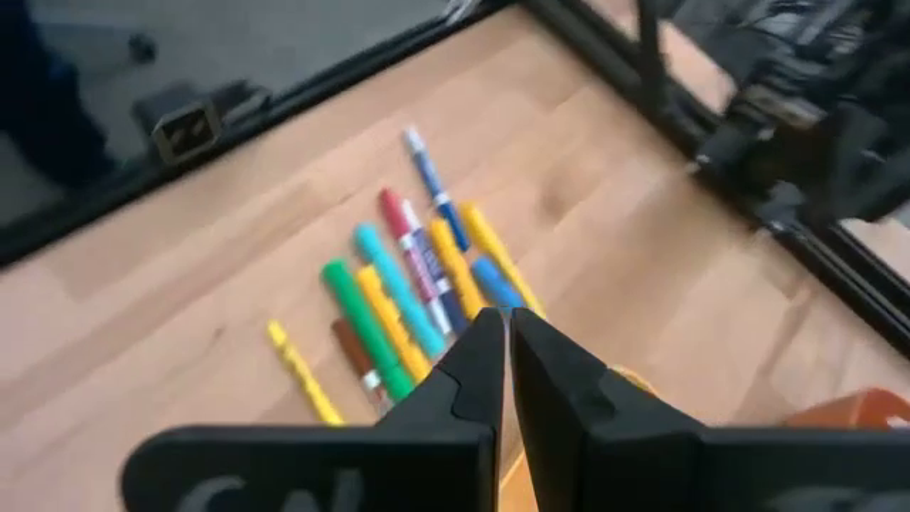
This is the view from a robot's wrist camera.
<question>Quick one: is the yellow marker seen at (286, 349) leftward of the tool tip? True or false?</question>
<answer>true</answer>
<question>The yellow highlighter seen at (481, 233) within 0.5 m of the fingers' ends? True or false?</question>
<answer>true</answer>
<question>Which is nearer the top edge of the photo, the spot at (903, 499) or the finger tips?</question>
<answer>the finger tips</answer>
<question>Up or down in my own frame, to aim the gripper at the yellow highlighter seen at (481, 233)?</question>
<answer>down</answer>
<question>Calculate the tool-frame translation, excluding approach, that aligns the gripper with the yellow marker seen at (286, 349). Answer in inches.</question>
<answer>5.2 left; 4.9 down</answer>
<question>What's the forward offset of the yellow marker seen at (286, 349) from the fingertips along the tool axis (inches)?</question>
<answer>7.5</answer>
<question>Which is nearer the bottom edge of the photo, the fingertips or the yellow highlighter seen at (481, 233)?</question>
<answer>the fingertips</answer>
